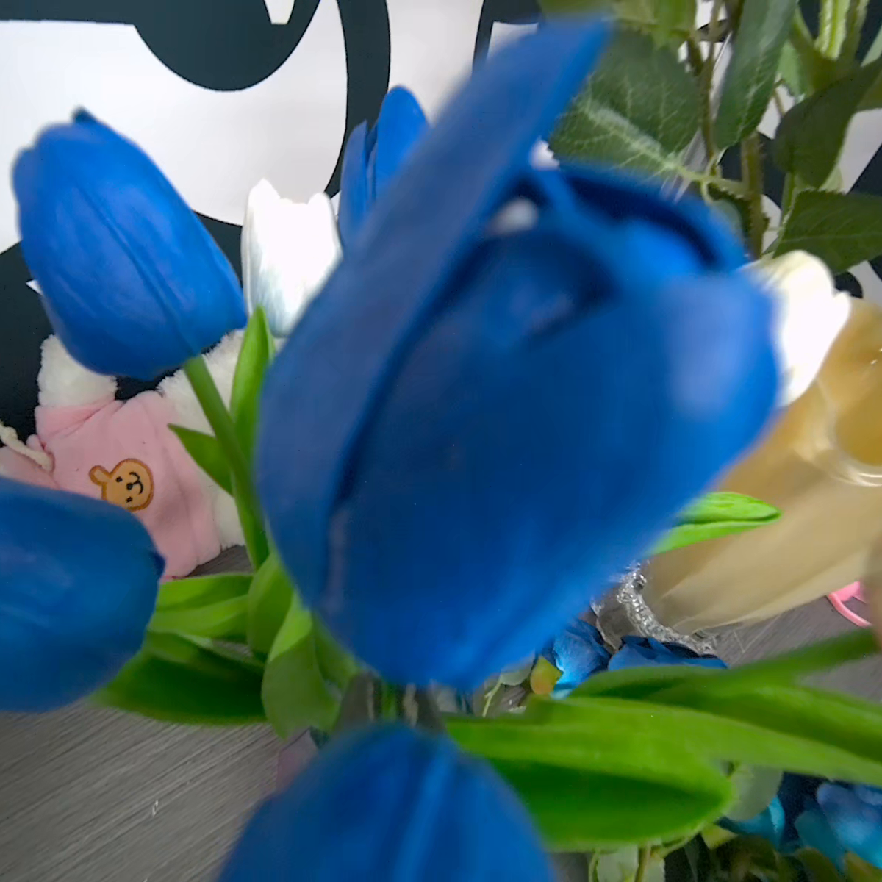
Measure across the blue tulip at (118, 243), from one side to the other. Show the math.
Physical span ≈ 2.8 cm
Edge pixels: (42, 293), (183, 202)
Span in the image = √((183 − 42)² + (293 − 202)²) = 168 px
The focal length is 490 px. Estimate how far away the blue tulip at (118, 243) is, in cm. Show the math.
Depth = focal length × physical span / span in the image = 490 × 2.8 / 168 = 8.2 cm
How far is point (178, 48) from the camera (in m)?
0.276
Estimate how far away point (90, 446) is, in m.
0.307
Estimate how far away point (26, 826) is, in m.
0.257
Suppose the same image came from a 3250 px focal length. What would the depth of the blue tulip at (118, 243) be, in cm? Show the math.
Depth = focal length × physical span / span in the image = 3250 × 2.8 / 168 = 54.2 cm
